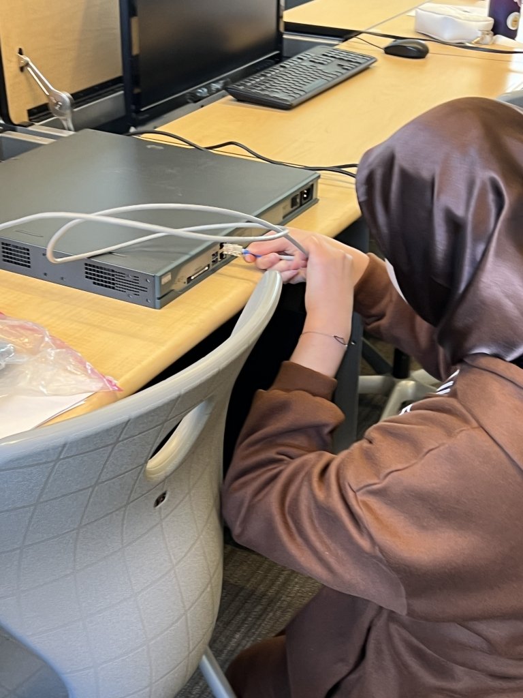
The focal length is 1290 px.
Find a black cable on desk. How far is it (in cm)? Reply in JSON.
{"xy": [249, 149], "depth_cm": 221.3}
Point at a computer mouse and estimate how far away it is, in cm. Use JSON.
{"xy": [407, 48], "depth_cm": 291.9}
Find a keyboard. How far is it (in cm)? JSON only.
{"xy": [299, 77], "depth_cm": 263.0}
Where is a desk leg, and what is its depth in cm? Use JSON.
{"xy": [351, 352], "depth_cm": 226.0}
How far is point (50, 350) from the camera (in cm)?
160.6
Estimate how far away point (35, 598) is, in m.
1.472
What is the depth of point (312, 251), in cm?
182.8
